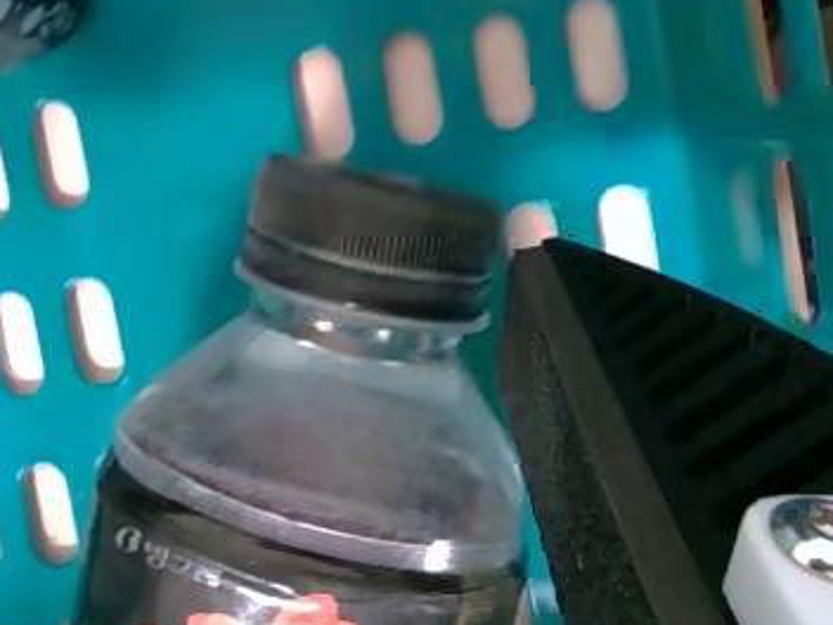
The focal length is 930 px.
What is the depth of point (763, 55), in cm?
14.3
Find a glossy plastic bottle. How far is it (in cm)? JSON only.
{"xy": [299, 588], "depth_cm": 12.1}
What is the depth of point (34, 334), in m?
0.198
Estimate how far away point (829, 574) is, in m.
0.062
